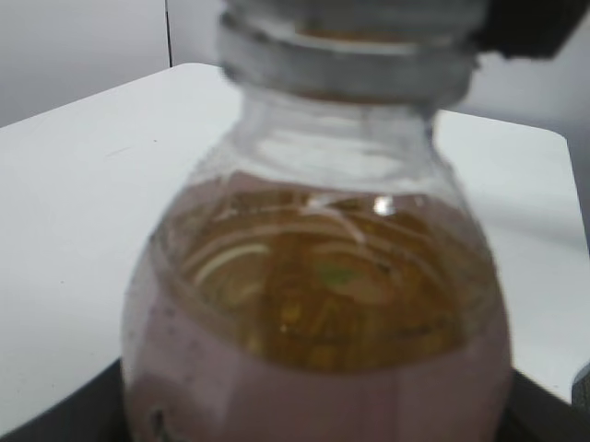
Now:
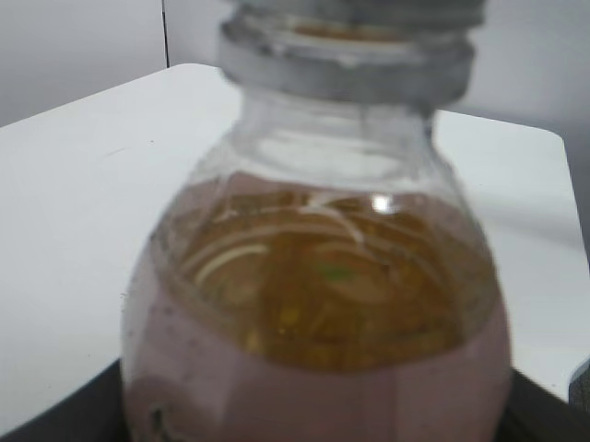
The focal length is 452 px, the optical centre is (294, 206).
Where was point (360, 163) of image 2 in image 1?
[362, 163]
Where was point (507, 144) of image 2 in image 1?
[509, 144]
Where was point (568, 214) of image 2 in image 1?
[571, 214]
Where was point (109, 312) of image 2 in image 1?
[109, 311]
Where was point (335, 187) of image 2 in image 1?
[335, 188]
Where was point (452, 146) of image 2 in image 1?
[454, 147]
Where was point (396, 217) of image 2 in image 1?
[397, 218]
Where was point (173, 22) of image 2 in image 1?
[175, 22]
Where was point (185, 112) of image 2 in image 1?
[187, 112]
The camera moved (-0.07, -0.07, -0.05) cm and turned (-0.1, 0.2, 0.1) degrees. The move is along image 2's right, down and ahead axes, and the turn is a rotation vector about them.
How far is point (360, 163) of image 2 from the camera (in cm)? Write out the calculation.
Same point in image 1: (362, 163)
Lens distortion: small
Corrected for the turn = (362, 163) rotated by (0.1, -0.2, -0.1) degrees = (360, 162)
Parallax in y = 162 - 163 = -1 px, too small to triangulate
Depth ≈ 46.2 cm
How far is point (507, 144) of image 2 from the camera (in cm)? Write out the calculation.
Same point in image 1: (509, 144)
Lens distortion: small
Corrected for the turn = (509, 144) rotated by (0.1, -0.2, -0.1) degrees = (507, 143)
Parallax in y = 143 - 144 = -1 px, too small to triangulate
Depth ≈ 54.1 cm
